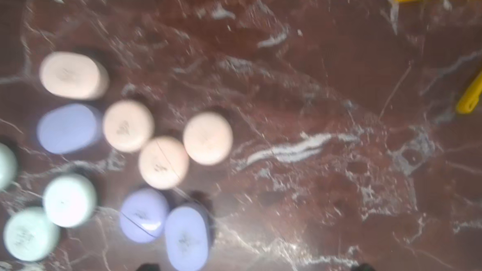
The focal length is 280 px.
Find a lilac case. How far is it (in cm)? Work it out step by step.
Location: (69, 127)
Endpoints: (38, 138), (101, 117)
Apparent size = √((101 − 38)² + (138 − 117)²) = 66 px
Physical size ≈ 6.4 cm
Depth = focal length × physical size ÷ apparent size = 280 × 6.4 ÷ 66 = 27.2 cm
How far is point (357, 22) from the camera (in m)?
0.292
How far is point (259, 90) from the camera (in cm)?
29.3
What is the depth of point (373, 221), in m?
0.286
